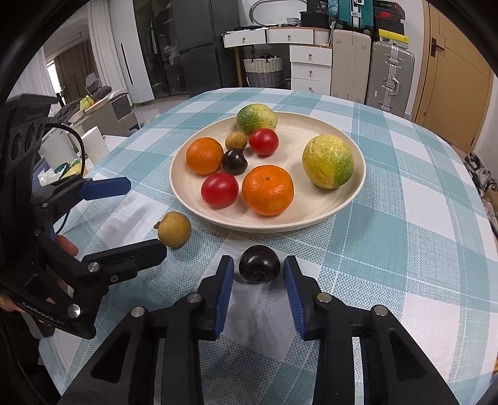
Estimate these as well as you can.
- width check, the red tomato at column 220, row 187 vs 51 mm: is it wider
(Y/N)
- N.
- Along the viewing direction, how far away is the red tomato at column 220, row 187?
- 162 mm.
- what depth is the plate at column 313, row 204 at
- 176 mm.
